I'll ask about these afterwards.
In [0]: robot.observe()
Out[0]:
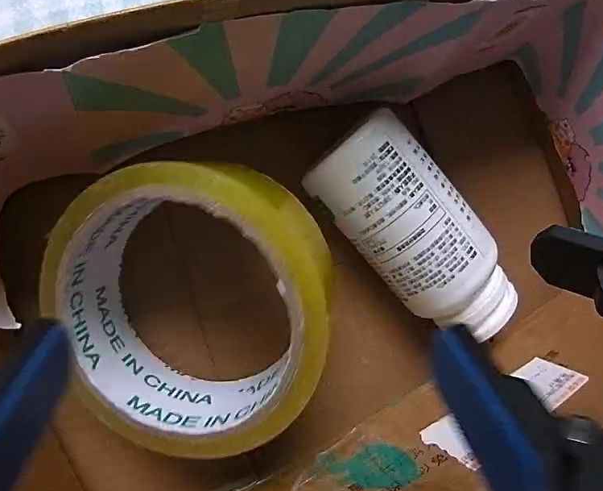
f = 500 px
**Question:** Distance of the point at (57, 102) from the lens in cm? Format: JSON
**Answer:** {"result_cm": 13.0}

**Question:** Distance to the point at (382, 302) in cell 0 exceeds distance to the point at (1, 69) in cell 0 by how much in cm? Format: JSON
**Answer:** {"result_cm": 12.3}

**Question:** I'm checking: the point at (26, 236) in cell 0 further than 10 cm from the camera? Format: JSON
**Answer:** {"result": true}

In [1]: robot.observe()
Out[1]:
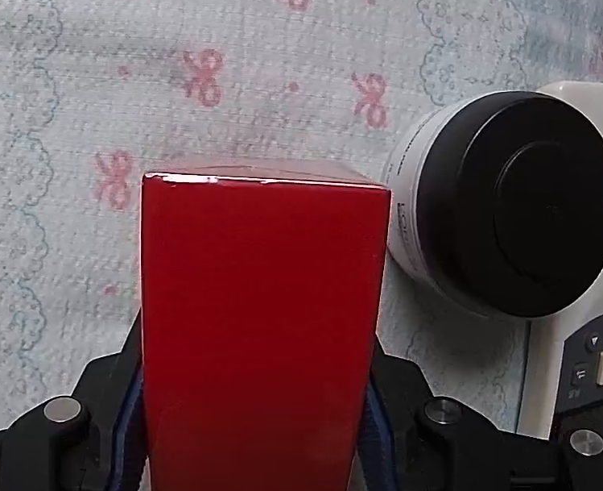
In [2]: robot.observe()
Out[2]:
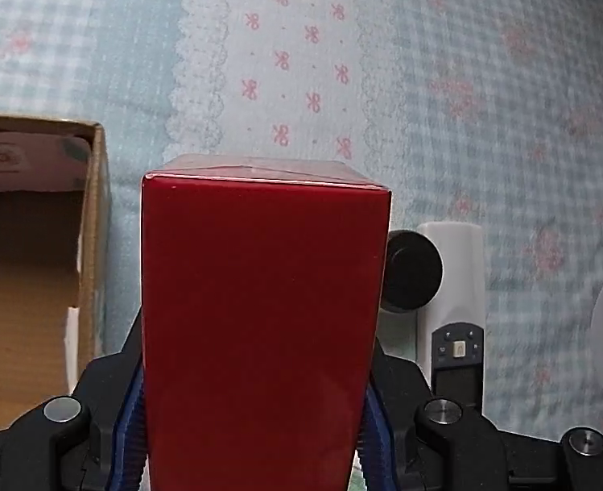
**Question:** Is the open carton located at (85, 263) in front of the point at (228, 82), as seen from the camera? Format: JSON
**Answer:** {"result": true}

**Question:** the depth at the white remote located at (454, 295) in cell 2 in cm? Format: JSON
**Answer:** {"result_cm": 35.2}

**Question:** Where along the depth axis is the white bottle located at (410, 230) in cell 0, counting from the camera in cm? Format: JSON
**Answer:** {"result_cm": 19.8}

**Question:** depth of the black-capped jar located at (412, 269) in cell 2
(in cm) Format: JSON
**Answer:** {"result_cm": 31.1}

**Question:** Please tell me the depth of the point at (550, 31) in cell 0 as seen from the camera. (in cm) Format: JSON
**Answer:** {"result_cm": 22.7}

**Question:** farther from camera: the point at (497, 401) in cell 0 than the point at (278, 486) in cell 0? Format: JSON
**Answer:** {"result": false}

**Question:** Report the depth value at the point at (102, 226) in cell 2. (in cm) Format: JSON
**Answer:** {"result_cm": 23.4}

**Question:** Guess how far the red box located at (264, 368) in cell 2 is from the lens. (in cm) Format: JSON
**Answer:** {"result_cm": 8.7}

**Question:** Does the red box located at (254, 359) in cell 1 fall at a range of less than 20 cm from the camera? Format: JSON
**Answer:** {"result": true}

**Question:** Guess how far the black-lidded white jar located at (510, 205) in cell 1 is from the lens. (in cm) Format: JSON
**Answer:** {"result_cm": 9.8}

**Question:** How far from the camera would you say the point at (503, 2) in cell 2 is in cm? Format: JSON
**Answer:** {"result_cm": 45.2}

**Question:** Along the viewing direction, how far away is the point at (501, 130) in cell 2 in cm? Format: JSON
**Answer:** {"result_cm": 41.2}

